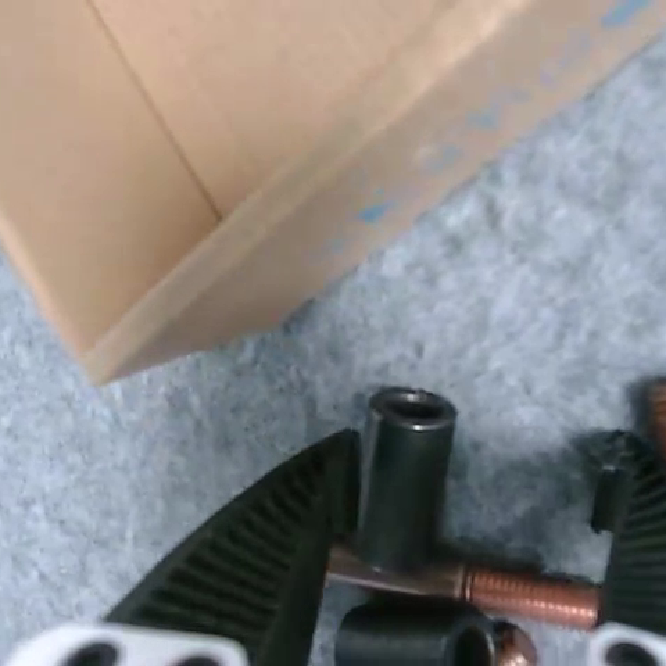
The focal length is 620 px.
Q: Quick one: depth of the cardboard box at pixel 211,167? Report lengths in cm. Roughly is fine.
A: 13
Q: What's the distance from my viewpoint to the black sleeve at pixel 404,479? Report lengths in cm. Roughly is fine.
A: 12
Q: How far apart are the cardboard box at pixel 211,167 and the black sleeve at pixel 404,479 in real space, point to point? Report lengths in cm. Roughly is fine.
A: 8
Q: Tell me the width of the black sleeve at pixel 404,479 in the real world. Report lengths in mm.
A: 16
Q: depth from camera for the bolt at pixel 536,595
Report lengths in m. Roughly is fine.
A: 0.12
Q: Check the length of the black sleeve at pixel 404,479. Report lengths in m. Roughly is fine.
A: 0.04
